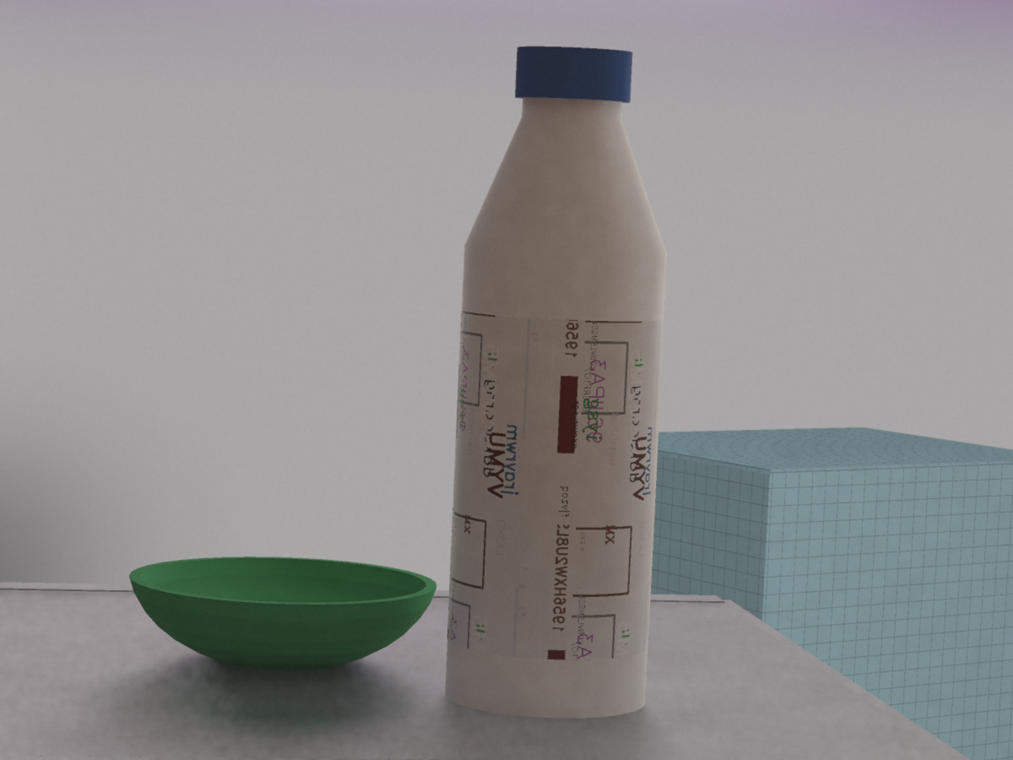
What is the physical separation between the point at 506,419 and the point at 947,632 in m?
2.02

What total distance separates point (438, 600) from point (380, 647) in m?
0.13

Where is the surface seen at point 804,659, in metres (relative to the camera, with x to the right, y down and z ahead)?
(0.087, 0.081, 0.799)

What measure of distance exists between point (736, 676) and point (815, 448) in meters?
1.97

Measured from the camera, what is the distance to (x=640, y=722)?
2.288ft

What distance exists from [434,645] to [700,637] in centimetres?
8.7

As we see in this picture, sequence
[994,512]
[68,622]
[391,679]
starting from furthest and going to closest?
[994,512]
[68,622]
[391,679]

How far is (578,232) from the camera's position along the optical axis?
2.265ft

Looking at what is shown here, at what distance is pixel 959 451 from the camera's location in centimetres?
276.5

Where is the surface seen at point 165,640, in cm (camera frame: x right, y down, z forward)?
(-9.8, 7.4, 78.4)

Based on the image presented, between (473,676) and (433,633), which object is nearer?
(473,676)

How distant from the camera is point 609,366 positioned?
0.69m

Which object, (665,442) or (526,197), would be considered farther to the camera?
(665,442)

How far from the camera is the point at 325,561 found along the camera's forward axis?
80.3 centimetres

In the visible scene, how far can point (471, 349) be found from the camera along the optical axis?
0.70 meters

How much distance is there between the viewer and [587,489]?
69.4cm

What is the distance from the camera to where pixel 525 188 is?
69.7 cm

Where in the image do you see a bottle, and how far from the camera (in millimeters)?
[558,407], 692 millimeters
